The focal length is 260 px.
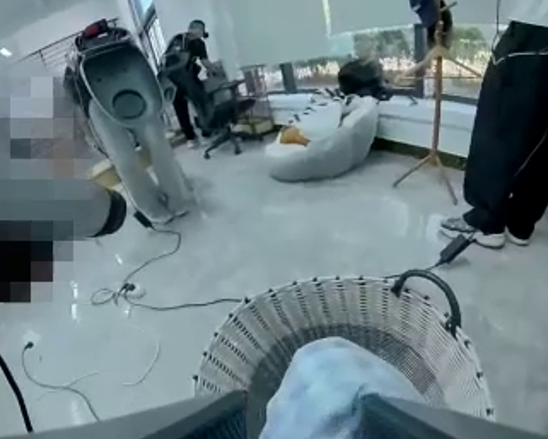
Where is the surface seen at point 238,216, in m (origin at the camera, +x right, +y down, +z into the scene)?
(-0.213, -0.023, 1.571)

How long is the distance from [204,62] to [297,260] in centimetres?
270.3

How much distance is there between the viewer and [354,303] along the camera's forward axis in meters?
0.439

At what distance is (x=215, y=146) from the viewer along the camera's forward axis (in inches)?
114.12

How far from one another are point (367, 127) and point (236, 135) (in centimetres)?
175.3

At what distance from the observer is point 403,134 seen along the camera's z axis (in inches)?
67.89

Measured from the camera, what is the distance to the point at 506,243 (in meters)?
0.856

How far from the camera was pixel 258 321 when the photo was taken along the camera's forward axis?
17.59 inches

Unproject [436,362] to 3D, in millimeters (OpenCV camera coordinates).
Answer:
(256, 219, 320)

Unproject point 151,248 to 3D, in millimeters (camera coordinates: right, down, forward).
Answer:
(-744, 154, 1524)

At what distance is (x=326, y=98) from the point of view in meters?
1.792

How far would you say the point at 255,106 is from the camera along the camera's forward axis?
307.0cm

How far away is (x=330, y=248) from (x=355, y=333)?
2.183 feet

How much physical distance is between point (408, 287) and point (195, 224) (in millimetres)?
1447

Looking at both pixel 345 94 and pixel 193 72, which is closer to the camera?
pixel 345 94

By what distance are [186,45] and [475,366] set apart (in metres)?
3.238

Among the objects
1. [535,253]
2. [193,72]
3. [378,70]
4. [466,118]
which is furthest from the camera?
[193,72]

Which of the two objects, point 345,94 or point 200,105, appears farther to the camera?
point 200,105

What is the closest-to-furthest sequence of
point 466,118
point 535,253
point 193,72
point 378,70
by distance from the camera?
1. point 535,253
2. point 466,118
3. point 378,70
4. point 193,72

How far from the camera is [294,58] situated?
8.310ft

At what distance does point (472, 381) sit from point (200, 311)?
0.960m

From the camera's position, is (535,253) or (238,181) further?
(238,181)

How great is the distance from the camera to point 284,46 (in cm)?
254.0
